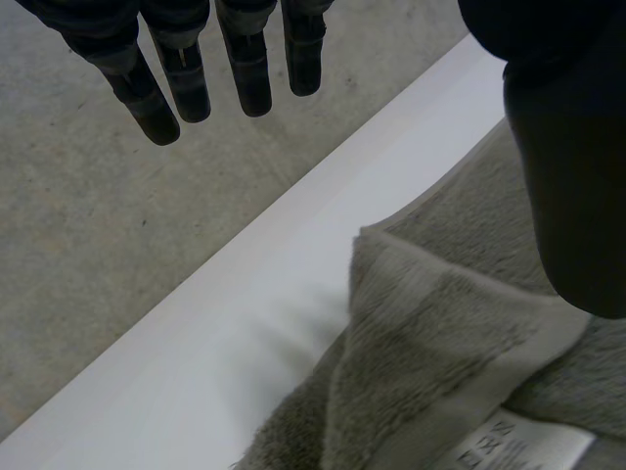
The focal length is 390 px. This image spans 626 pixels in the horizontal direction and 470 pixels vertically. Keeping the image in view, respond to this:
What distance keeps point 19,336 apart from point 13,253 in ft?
0.340

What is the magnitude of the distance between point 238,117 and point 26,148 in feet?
0.897

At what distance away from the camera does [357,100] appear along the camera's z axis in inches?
27.21

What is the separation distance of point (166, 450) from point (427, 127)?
1.423 feet

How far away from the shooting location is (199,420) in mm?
286

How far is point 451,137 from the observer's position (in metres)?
0.414

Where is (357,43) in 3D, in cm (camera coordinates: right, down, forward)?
(7.8, -34.7, 68.1)

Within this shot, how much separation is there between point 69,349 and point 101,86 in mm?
343

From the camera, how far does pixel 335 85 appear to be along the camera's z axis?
2.182ft

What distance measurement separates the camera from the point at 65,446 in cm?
37.4

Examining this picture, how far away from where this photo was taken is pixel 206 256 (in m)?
0.576

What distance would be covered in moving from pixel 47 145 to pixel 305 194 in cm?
33.0

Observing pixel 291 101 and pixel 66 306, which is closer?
pixel 66 306

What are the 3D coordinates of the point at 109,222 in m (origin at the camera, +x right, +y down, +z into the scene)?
(-0.273, -0.021, 0.508)

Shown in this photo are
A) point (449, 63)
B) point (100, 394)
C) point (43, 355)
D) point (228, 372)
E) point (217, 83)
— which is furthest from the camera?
point (449, 63)

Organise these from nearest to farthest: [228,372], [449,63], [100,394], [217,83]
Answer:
[228,372] < [100,394] < [217,83] < [449,63]

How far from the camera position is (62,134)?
474 mm

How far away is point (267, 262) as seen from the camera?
435 millimetres

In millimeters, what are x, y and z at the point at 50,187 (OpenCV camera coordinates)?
(-327, -63, 472)

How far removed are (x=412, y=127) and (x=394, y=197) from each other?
6.75 inches

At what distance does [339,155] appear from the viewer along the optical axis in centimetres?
61.9

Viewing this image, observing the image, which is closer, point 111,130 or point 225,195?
point 111,130

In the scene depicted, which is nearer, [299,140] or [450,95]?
[450,95]
